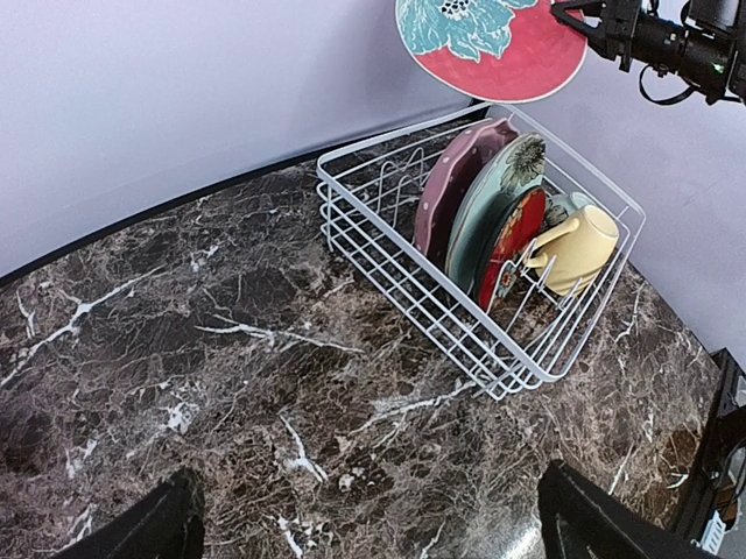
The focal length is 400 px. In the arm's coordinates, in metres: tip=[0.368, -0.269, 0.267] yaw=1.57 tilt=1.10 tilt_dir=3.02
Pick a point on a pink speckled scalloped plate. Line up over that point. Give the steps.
Pink speckled scalloped plate: pixel (474, 146)
Spot straight below the gripper: (301, 529)
Gap right in the image: about 0.120 m
Gap up in the image: about 0.300 m
Image right, in the arm's axes = (cos(yaw), sin(yaw)) = (cos(1.57), sin(1.57)) = (0.001, 1.000)
Image up, in the arm's axes = (-sin(yaw), cos(yaw)) = (-1.000, 0.001)
Move = gap right * image right + gap up * image up = 0.120 * (0.001, 1.000) + 0.300 * (-1.000, 0.001) = (-0.300, 0.120) m
Target = tip + move = (0.368, -0.269) + (-0.300, 0.120) = (0.068, -0.149) m
Length of the move = sqrt((-0.300)^2 + 0.120^2) = 0.323 m
Already lined up (within 0.02 m)? 0.323 >= 0.02, so no
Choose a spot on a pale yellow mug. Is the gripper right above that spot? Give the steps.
Pale yellow mug: pixel (581, 243)
Spot straight below the gripper: (301, 529)
Gap right in the image: about 0.288 m
Gap up in the image: about 0.276 m
Image right, in the arm's axes = (cos(yaw), sin(yaw)) = (cos(1.57), sin(1.57)) = (0.001, 1.000)
Image up, in the arm's axes = (-sin(yaw), cos(yaw)) = (-1.000, 0.001)
Move = gap right * image right + gap up * image up = 0.288 * (0.001, 1.000) + 0.276 * (-1.000, 0.001) = (-0.276, 0.288) m
Target = tip + move = (0.368, -0.269) + (-0.276, 0.288) = (0.092, 0.019) m
Length of the move = sqrt((-0.276)^2 + 0.288^2) = 0.399 m
Lined up (within 0.02 m)? 0.399 >= 0.02, so no
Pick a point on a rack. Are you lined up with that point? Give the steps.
Rack: pixel (379, 224)
Spot straight below the gripper: (301, 529)
Gap right in the image: about 0.042 m
Gap up in the image: about 0.242 m
Image right, in the arm's axes = (cos(yaw), sin(yaw)) = (cos(1.57), sin(1.57)) = (0.001, 1.000)
Image up, in the arm's axes = (-sin(yaw), cos(yaw)) = (-1.000, 0.001)
Move = gap right * image right + gap up * image up = 0.042 * (0.001, 1.000) + 0.242 * (-1.000, 0.001) = (-0.242, 0.042) m
Target = tip + move = (0.368, -0.269) + (-0.242, 0.042) = (0.126, -0.227) m
Length of the move = sqrt((-0.242)^2 + 0.042^2) = 0.246 m
Lined up (within 0.02 m)? 0.246 >= 0.02, so no
